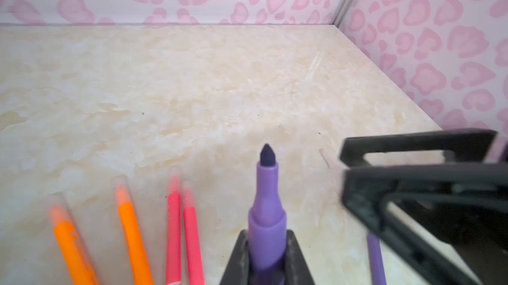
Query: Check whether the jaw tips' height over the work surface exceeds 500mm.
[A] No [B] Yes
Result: A
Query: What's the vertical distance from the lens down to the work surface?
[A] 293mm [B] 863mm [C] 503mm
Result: A
